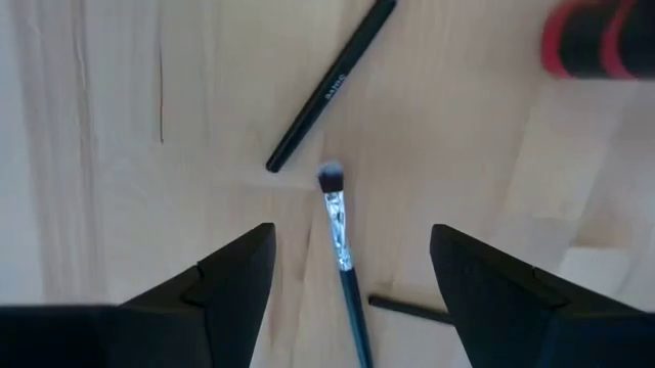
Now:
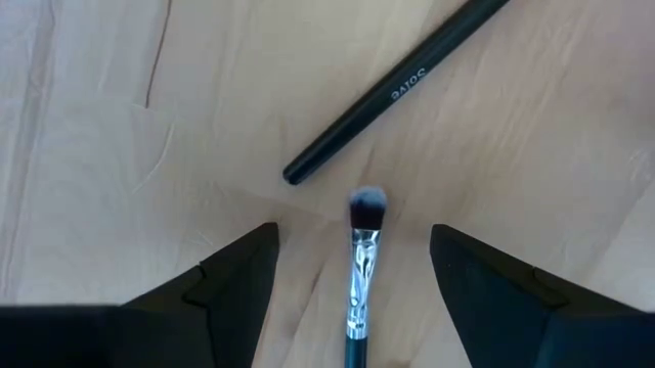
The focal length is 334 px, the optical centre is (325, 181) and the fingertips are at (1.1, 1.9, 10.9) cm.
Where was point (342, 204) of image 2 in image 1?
[312, 178]
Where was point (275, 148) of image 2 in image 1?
[256, 149]
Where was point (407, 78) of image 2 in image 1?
[333, 83]
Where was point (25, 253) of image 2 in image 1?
[105, 258]
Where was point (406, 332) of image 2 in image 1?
[382, 258]
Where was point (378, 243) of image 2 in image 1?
[344, 200]
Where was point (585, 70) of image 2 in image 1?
[462, 42]
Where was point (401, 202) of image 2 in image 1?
[354, 165]
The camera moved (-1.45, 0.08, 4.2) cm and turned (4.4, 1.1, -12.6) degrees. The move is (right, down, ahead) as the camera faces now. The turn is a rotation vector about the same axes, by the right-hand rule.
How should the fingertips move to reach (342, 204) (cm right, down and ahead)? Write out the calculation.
In image 1: (312, 178)
Lens distortion: small
Corrected for the turn = (312, 178) rotated by (-4.4, -1.1, 12.6) degrees = (304, 200)
Shift in x = 304 - 342 = -38 px
Pixels from centre = 304 - 325 = -21 px
Depth = (focal length * move right - pixels from centre * move ahead) / shift = (334 * (-1.45) - (-21) * 4.2) / (-38) = (-484.3 - (-88.2)) / (-38) = -396.1 / (-38) = 10.4 cm
Right of the camera = (x - centre x) * depth / focal length = (342 - 325) * 10.4 / 334 = 0.5 cm
Down from the camera = (y - centre y) * depth / focal length = (204 - 181) * 10.4 / 334 = 0.7 cm
From the fingertips = (right, down, depth) - fingertips = (0.5, 0.7, 10.4) - (1.1, 1.9, 10.9) = (-0.6, -1.2, -0.5) cm
Is that point where the fingertips would close? maybe
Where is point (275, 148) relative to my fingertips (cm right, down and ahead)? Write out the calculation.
In image 1: (256, 149)
Lens distortion: small
Corrected for the turn = (256, 149) rotated by (-4.4, -1.1, 12.6) degrees = (256, 160)
Shift in x = 256 - 275 = -19 px
Pixels from centre = 256 - 325 = -69 px
Depth = (focal length * move right - pixels from centre * move ahead) / shift = (334 * (-1.45) - (-69) * 4.2) / (-19) = (-484.3 - (-289.8)) / (-19) = -194.5 / (-19) = 10.2 cm
Right of the camera = (x - centre x) * depth / focal length = (275 - 325) * 10.2 / 334 = -1.5 cm
Down from the camera = (y - centre y) * depth / focal length = (148 - 181) * 10.2 / 334 = -1.0 cm
From the fingertips = (right, down, depth) - fingertips = (-1.5, -1.0, 10.2) - (1.1, 1.9, 10.9) = (-2.6, -2.9, -0.7) cm
Is that point where the fingertips would close? no
